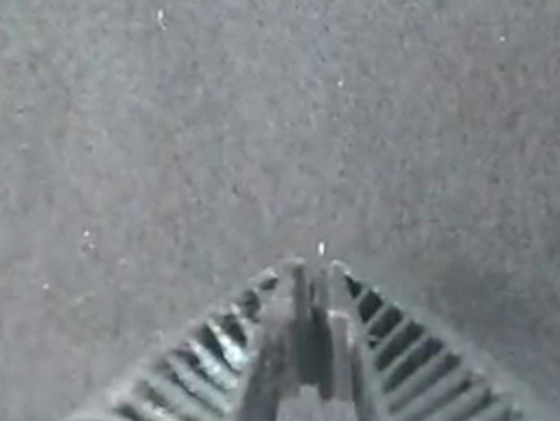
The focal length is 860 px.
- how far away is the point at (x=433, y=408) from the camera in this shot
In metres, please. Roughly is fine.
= 0.10
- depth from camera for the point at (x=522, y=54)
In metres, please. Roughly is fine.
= 0.13
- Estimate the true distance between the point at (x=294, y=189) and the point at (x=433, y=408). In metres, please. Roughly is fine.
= 0.06
